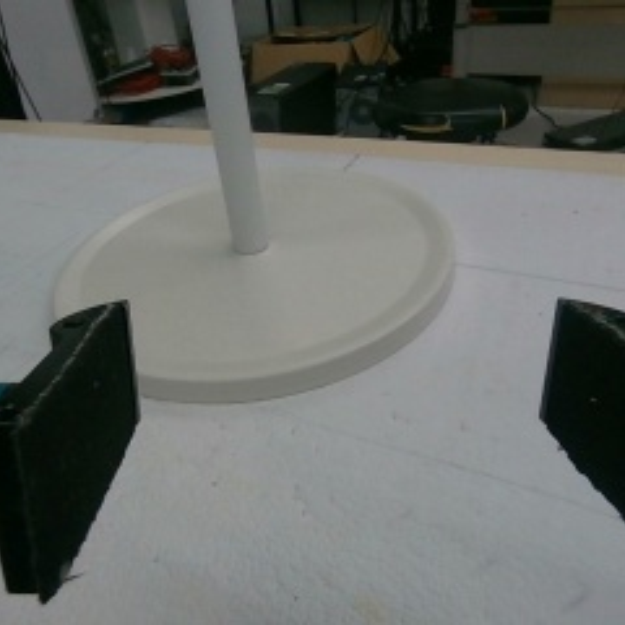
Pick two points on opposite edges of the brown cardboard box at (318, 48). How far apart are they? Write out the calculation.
True size ≈ 56.6 cm
Edges: (253, 58), (387, 39)
Size in pixels = √((387 − 253)² + (58 − 39)²) = 135 px
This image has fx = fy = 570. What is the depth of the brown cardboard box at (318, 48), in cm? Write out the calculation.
Distance from the camera = focal length × true size / size in pixels = 570 × 56.6 / 135 = 239.0 cm
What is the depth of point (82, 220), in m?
0.383
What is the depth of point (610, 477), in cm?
8.7
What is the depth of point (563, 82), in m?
1.980
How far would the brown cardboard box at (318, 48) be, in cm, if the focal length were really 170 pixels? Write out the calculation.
Distance from the camera = focal length × true size / size in pixels = 170 × 56.6 / 135 = 71.3 cm
